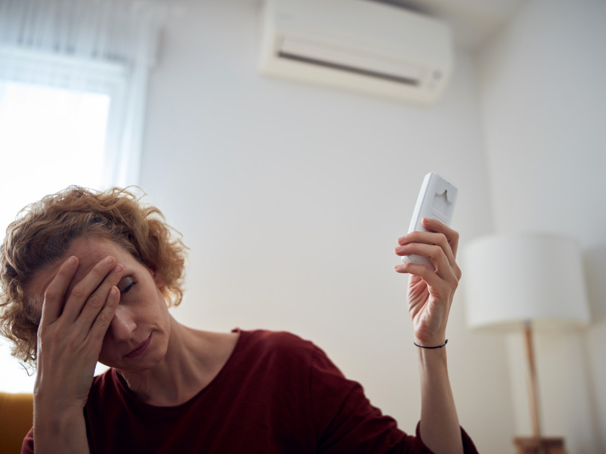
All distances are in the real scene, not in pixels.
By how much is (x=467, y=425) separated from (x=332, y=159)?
1.25m

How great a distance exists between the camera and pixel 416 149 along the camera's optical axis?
246cm

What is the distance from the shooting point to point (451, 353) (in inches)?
86.0

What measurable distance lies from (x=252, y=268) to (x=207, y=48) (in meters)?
1.01

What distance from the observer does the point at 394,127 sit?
246cm

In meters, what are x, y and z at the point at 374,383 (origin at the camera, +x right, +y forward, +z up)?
(0.28, 2.05, -0.62)

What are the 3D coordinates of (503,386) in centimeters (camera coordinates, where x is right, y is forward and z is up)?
(86, 222, -69)

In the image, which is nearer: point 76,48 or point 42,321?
point 42,321

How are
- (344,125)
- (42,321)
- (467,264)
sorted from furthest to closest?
(344,125)
(467,264)
(42,321)

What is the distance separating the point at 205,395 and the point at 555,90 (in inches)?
74.4

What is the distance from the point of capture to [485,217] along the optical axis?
2.48 m

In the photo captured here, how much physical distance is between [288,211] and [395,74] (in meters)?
0.84

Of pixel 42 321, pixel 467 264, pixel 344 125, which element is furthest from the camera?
pixel 344 125

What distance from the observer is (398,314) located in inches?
85.4

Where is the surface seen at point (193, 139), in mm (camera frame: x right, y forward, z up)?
(-454, 2173, 361)

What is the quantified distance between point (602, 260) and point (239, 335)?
139 centimetres

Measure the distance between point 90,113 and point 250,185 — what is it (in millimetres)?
692

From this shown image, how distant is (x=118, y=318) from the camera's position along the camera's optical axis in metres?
0.97

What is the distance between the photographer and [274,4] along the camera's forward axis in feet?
7.27

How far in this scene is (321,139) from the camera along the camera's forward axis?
7.67 ft

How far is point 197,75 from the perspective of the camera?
227 centimetres

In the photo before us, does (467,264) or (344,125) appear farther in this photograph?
(344,125)

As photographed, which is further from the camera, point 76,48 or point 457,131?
point 457,131
